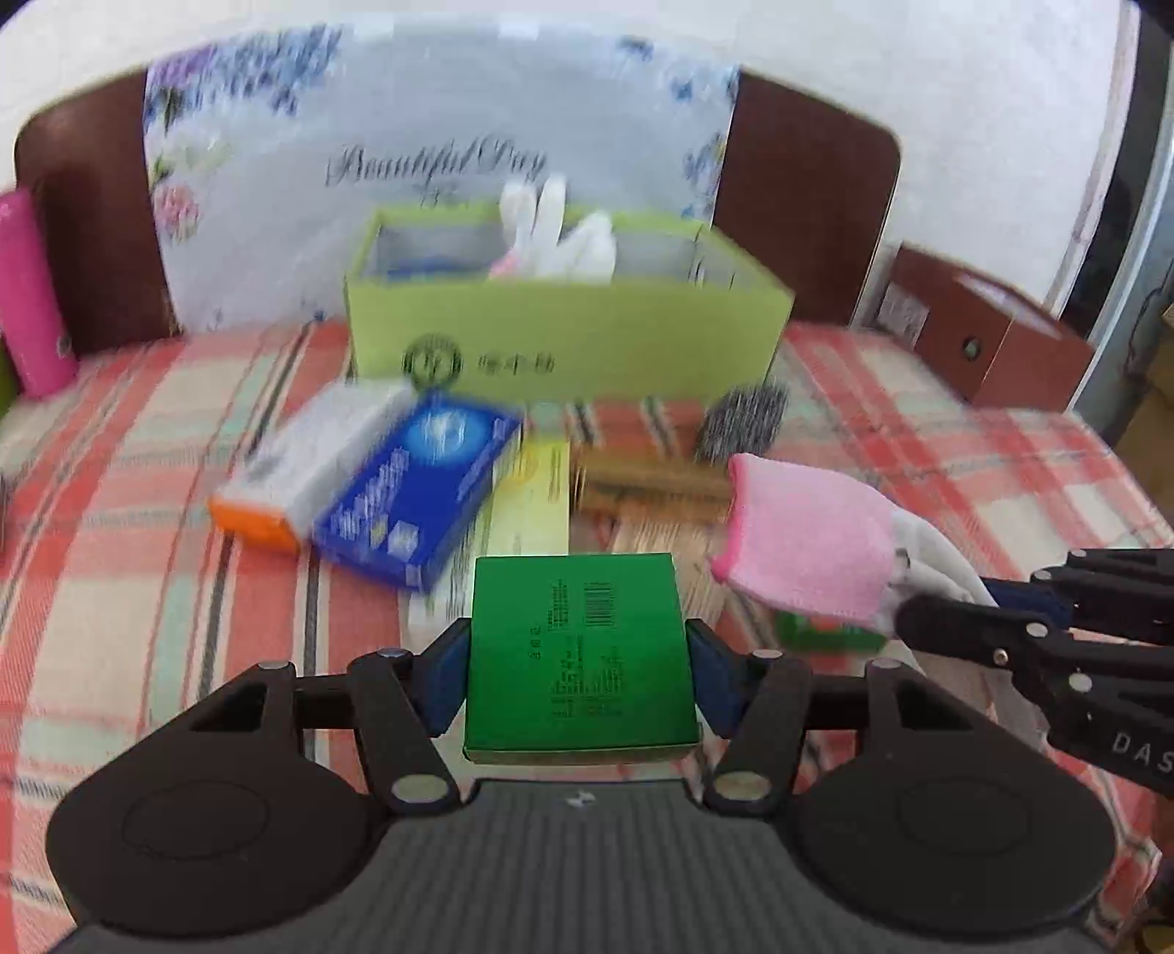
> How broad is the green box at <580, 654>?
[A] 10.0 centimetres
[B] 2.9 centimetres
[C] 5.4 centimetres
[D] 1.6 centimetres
[C]
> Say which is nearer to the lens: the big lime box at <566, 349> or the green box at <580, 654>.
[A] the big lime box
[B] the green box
[B]
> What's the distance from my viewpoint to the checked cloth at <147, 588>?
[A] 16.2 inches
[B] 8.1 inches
[B]
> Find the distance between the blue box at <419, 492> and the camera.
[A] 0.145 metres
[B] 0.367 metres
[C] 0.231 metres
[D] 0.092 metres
[C]
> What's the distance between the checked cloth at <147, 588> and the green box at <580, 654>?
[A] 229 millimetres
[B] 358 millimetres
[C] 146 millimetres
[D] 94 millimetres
[A]
